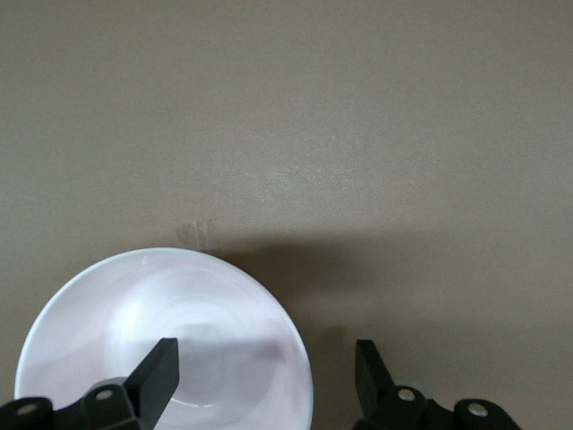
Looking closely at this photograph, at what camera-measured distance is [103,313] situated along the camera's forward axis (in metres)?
0.17

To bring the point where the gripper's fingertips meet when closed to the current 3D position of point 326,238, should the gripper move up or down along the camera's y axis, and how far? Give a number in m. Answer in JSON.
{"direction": "up", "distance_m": 0.052}

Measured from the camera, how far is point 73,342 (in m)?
0.16

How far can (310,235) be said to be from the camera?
18.1 cm

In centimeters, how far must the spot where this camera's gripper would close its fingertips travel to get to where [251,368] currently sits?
2.3

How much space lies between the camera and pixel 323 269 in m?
0.18

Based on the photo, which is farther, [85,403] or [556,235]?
[556,235]

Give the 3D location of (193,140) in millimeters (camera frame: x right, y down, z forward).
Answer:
(-50, -41, 182)

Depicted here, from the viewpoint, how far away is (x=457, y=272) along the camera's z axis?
18.0 cm

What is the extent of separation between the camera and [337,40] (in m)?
0.18

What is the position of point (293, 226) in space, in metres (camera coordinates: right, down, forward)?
(0.002, 0.004, 0.181)

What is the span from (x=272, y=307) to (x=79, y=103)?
0.484 ft

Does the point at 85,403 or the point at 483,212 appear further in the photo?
the point at 483,212

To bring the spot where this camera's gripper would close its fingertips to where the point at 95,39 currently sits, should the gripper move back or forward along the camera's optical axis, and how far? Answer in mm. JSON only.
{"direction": "forward", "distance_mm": 19}

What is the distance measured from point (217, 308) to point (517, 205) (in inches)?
6.51

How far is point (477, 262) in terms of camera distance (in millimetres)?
180

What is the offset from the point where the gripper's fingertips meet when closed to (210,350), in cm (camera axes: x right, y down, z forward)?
(-3.0, 0.6, 1.5)

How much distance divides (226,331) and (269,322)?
0.076 ft

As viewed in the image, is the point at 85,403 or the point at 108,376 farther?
the point at 108,376

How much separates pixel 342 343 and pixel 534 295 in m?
0.10

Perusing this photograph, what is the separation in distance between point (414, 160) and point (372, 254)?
0.176ft

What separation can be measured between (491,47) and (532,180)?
73 millimetres

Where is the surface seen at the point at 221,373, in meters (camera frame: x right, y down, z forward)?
(-0.035, 0.080, 0.179)

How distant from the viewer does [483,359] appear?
17.9cm

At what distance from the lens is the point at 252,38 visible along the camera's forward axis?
18.2cm
